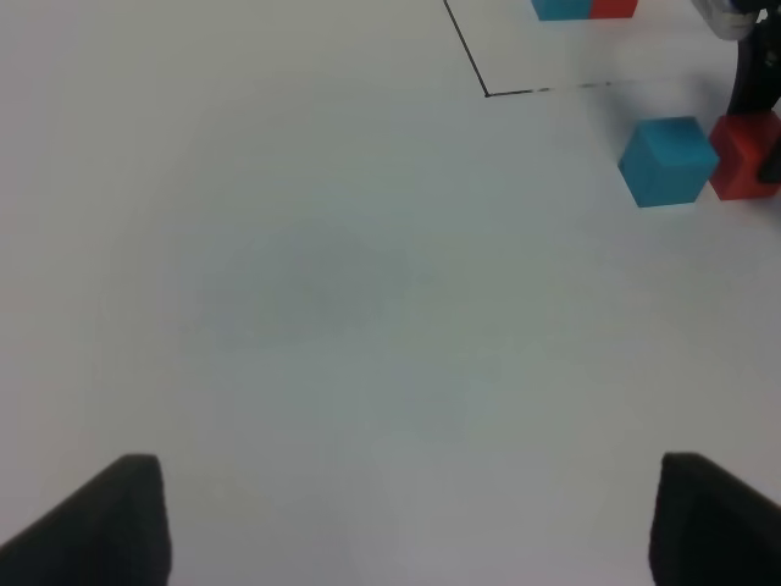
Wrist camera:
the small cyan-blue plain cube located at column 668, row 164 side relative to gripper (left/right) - right
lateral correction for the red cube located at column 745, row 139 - 21 centimetres to the right
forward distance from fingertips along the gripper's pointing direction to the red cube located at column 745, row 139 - 36 centimetres
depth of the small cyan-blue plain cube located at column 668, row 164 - 44 centimetres
